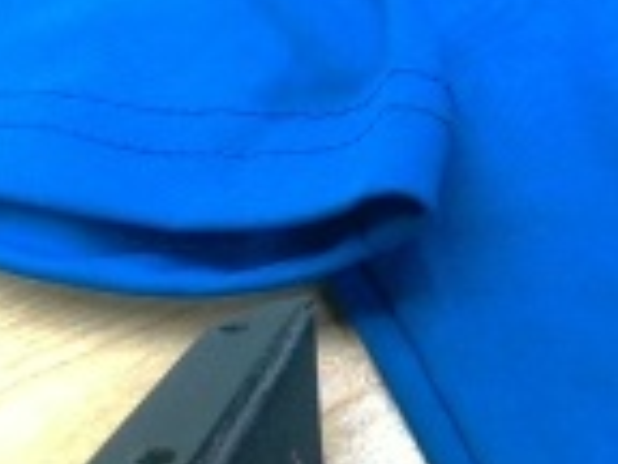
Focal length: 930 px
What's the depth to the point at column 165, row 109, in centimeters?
13.6 cm.
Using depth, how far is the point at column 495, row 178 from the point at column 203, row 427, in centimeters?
Straight line: 5.8 cm.
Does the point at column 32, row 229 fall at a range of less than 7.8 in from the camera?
yes
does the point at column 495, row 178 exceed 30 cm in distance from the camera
no
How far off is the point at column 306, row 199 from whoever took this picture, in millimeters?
107 mm from the camera.
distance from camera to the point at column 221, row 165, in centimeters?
Its depth is about 11.7 cm.
